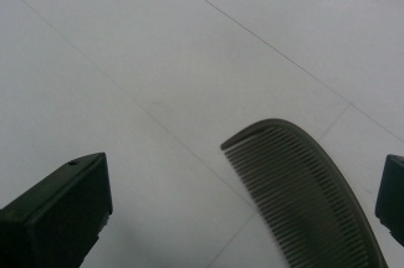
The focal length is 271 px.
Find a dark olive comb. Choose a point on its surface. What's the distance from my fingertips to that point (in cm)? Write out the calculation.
Where the fingertips would meet: at (238, 164), depth ≈ 11.2 cm
Dark olive comb: at (308, 205), depth ≈ 15.8 cm
Forward = object depth - fingertip depth = 15.8 - 11.2 = 4.6 cm
Right of the fingertips ≈ 4.5 cm
Down from the fingertips ≈ 2.7 cm
Straight-line distance = √(forward² + right² + down²) = √(4.6² + 4.5² + 2.7²) = 7.0 cm
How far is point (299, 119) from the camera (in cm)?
17.5
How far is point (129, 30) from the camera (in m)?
0.20
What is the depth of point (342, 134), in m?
0.17
